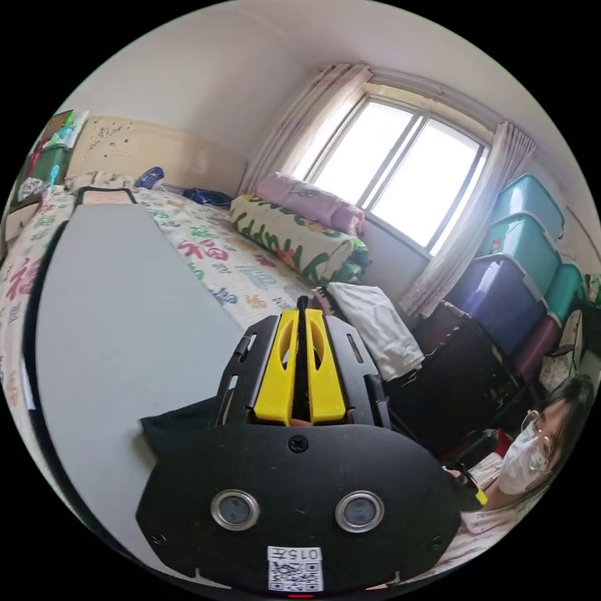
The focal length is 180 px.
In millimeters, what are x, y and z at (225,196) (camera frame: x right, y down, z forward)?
(-984, -1394, 1860)

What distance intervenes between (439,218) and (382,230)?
70.1 cm

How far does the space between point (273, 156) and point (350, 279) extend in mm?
1807

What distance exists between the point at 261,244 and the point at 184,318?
3.162 feet

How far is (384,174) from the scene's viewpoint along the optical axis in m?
1.497

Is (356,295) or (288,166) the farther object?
(288,166)

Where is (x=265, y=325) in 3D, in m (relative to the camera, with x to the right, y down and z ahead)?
(-0.022, 0.011, 0.104)

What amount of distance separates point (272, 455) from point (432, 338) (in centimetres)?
118.2

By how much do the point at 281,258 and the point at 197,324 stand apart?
0.865 m

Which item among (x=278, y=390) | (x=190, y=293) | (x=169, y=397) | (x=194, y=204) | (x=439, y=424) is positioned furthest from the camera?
(x=194, y=204)

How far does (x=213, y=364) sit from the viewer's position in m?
0.343

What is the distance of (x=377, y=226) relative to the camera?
4.689ft

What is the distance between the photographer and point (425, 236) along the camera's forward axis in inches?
57.17

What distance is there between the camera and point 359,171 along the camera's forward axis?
5.452 feet

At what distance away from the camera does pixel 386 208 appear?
1605 millimetres

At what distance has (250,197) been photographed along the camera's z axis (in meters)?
1.311

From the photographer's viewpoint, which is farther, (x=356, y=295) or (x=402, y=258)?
(x=402, y=258)

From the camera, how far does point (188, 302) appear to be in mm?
442

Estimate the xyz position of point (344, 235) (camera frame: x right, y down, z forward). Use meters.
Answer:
(0.256, -0.444, 1.035)

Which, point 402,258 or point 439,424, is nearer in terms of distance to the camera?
point 439,424

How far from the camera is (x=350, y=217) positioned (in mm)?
1047

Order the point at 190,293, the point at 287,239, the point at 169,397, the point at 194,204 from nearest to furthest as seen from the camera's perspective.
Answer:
the point at 169,397, the point at 190,293, the point at 287,239, the point at 194,204

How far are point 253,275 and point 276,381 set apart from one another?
2.574 feet
